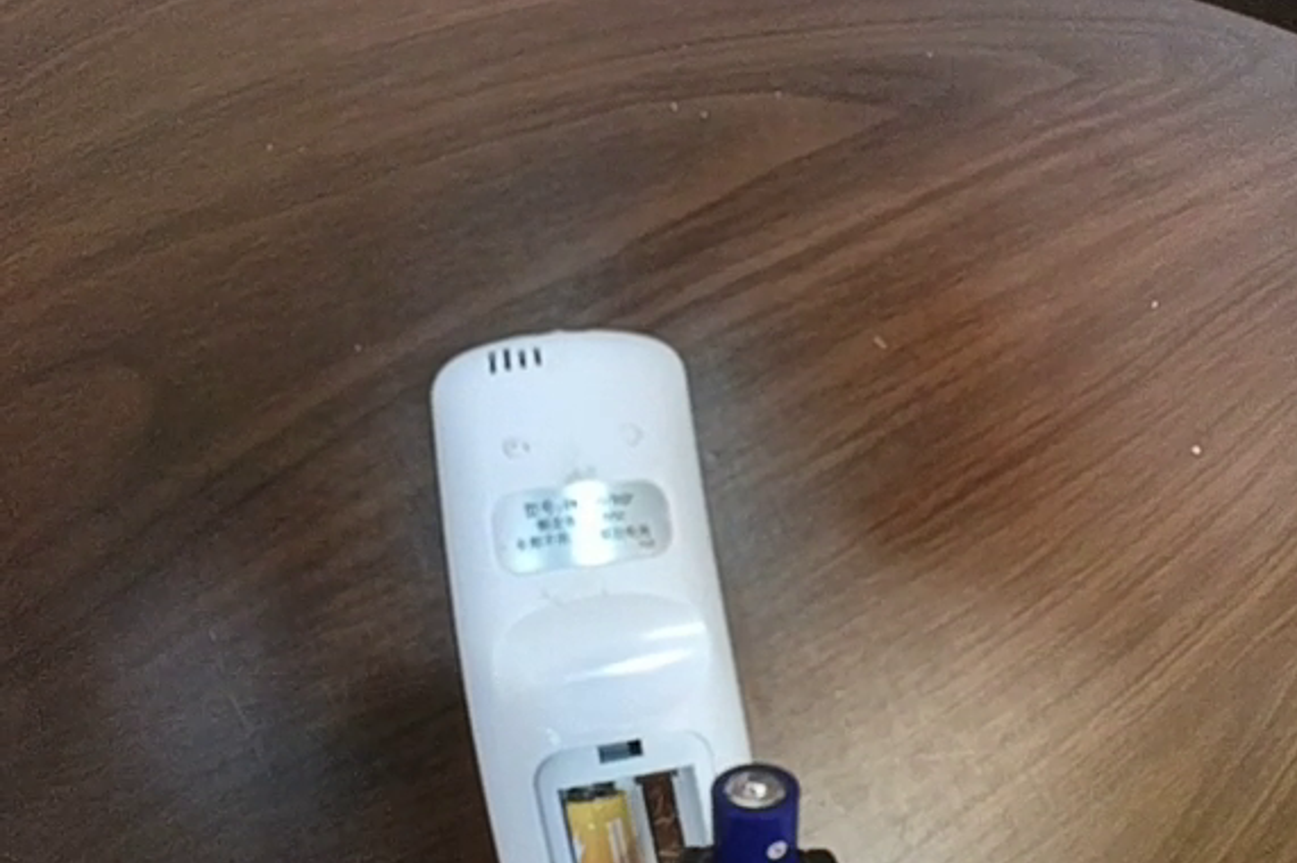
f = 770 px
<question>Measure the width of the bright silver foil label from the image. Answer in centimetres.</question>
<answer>1.3</answer>
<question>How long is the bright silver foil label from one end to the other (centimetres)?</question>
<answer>2.7</answer>
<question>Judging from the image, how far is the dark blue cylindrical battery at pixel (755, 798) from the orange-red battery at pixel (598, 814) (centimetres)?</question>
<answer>4.0</answer>
